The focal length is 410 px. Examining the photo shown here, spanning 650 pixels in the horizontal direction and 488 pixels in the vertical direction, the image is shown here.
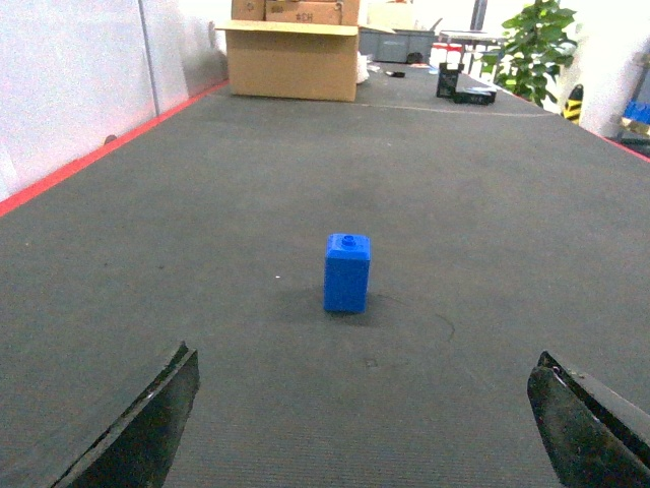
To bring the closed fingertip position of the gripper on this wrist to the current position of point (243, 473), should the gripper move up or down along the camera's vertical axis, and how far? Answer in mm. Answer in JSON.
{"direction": "down", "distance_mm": 133}

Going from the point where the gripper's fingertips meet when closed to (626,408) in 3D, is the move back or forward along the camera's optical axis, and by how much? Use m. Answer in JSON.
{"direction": "back", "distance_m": 0.019}

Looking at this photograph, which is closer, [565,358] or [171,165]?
[565,358]

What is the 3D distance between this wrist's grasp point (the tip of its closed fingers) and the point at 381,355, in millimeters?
304

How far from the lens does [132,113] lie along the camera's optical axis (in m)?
1.08

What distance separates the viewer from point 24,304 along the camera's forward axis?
439 millimetres

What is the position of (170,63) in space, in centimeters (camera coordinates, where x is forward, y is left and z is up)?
(127.8, 51.5, 59.8)

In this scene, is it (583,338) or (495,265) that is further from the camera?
(495,265)

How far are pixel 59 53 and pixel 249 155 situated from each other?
1.348 feet

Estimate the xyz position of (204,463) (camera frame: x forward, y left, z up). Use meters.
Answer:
(0.295, 0.094, -0.151)

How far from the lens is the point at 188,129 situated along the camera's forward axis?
1.08 m

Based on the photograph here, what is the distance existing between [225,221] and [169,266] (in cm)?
13.9

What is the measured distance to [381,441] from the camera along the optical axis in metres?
0.32

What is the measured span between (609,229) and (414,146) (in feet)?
1.61

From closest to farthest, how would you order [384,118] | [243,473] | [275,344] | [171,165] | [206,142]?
[243,473]
[275,344]
[171,165]
[206,142]
[384,118]

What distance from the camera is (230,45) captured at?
4.616ft

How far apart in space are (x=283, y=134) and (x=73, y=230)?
60.1cm

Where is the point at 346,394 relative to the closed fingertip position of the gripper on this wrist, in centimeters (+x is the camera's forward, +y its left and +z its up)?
(25.1, -0.2, -9.8)

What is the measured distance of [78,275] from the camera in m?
0.49

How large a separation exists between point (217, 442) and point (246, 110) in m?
1.18

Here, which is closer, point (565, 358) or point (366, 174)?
point (565, 358)

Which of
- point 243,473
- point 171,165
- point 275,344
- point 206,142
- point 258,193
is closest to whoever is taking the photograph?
point 243,473

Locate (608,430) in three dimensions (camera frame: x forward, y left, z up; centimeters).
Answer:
(7.7, -5.1, -3.3)

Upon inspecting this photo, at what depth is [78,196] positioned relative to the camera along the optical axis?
0.69m

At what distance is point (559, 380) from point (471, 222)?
599 mm

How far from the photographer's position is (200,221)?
625 mm

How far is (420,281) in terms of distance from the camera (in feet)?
1.66
